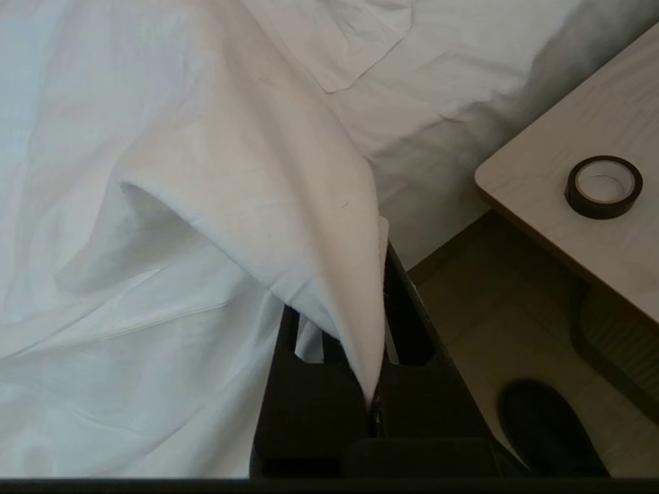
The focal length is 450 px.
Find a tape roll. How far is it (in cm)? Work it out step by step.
Pixel: (605, 180)
Opposite edges: (597, 218), (611, 156)
Span in the image = √((611 - 597)² + (218 - 156)²) = 64 px
Physical span ≈ 5.8 cm
Distance = focal length × physical span / span in the image = 450 × 5.8 / 64 = 40.8 cm
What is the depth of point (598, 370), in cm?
80.6
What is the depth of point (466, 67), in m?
0.444
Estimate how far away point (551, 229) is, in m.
0.397
